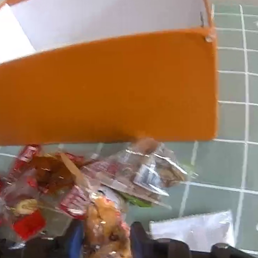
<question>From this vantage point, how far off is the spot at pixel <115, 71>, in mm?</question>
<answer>186 millimeters</answer>
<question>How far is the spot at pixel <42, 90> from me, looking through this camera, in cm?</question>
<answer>21.2 centimeters</answer>
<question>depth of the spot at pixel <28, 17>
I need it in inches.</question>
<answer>14.9 inches</answer>
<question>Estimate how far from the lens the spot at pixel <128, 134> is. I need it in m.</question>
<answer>0.246 meters</answer>
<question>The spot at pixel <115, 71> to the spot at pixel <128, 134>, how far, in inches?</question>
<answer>3.0 inches</answer>
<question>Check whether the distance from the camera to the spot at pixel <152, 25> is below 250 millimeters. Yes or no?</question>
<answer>No</answer>
